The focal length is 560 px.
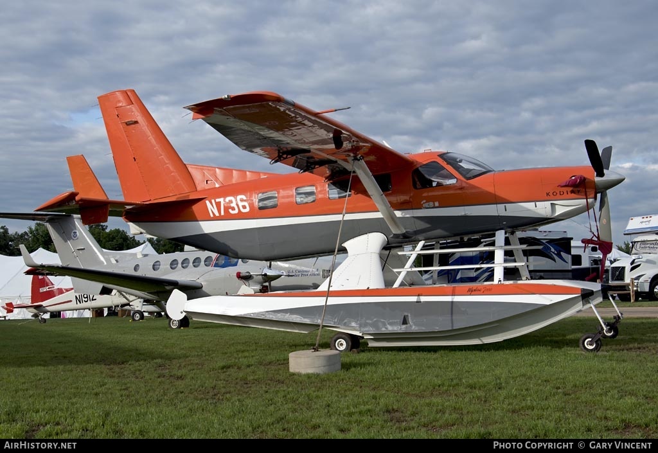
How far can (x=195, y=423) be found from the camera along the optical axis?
460cm

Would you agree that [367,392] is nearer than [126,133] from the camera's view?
Yes

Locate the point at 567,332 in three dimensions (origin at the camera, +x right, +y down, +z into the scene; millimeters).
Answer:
(4914, 2182, 11508)

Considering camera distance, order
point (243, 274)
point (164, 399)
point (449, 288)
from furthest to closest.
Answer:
point (243, 274) > point (449, 288) > point (164, 399)

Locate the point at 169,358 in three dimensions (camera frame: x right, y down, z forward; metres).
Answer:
(-2.66, 2.19, 9.31)

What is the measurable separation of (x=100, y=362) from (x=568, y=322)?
36.1ft

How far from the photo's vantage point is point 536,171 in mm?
9336

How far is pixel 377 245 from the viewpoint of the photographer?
32.4ft

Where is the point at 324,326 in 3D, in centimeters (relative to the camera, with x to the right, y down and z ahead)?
(-7, 163, 909)

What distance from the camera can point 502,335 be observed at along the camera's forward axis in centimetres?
848

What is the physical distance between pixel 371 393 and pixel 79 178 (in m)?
15.5

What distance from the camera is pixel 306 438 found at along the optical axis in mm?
4102

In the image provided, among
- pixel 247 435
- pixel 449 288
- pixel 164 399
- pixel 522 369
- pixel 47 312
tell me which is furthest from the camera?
pixel 47 312

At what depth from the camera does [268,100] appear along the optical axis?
7.22 meters

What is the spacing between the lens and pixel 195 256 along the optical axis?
941 inches

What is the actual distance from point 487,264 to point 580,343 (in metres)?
1.85

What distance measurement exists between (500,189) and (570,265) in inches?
824

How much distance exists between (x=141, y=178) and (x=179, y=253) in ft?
41.6

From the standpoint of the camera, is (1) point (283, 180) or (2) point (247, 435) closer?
(2) point (247, 435)

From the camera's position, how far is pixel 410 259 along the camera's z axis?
970 centimetres

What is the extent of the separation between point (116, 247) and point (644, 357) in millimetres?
78157

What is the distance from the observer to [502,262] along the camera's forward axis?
9.12 m

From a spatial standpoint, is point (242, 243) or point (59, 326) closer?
point (242, 243)
